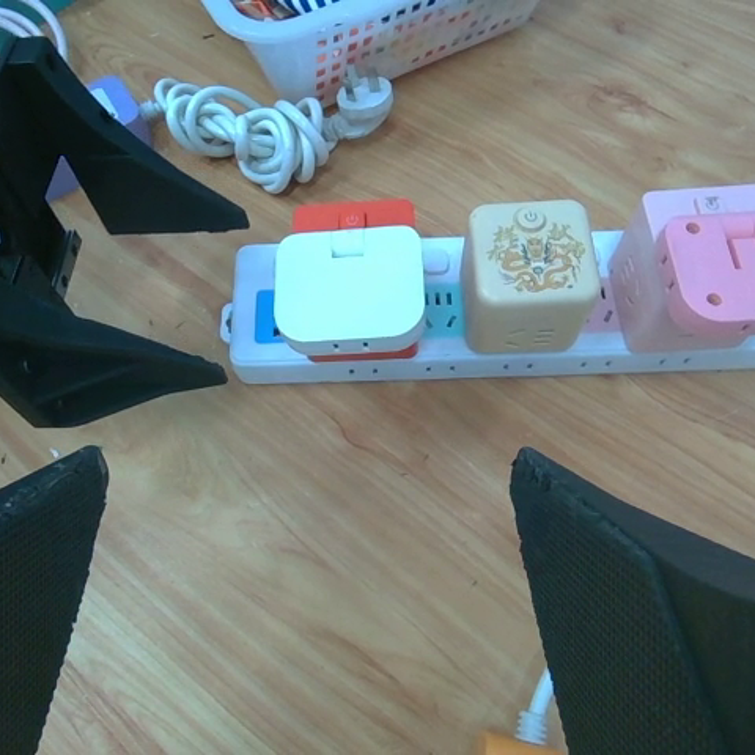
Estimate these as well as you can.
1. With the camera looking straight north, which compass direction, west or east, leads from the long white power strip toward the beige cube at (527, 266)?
East.
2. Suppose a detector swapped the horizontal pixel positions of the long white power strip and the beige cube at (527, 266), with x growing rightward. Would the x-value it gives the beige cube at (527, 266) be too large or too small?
Too small.
